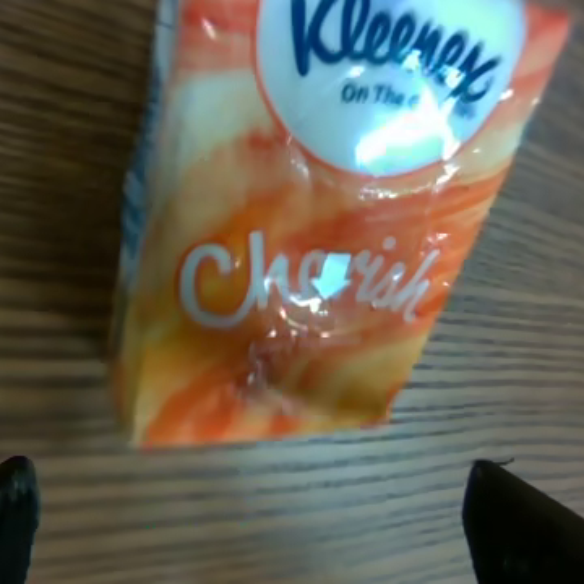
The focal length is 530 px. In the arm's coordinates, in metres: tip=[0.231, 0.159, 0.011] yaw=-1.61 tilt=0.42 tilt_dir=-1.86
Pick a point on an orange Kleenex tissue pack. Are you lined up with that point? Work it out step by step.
Orange Kleenex tissue pack: pixel (341, 107)
Where the gripper would land: (207, 399)
Error right in the image ≈ 0.011 m
Error up in the image ≈ 0.064 m
Image right, in the arm's axes = (cos(yaw), sin(yaw)) = (cos(-1.61), sin(-1.61)) = (-0.039, -0.999)
Image up, in the arm's axes = (-sin(yaw), cos(yaw)) = (0.999, -0.039)
Move = error right · image right + error up · image up = 0.011 · (-0.039, -0.999) + 0.064 · (0.999, -0.039) = (0.064, -0.013) m
Target = tip + move = (0.231, 0.159) + (0.064, -0.013) = (0.295, 0.146) m
Length of the move = √(0.064² + (-0.013)²) = 0.065 m
Lined up (within 0.02 m)? 0.065 ≥ 0.02, so no
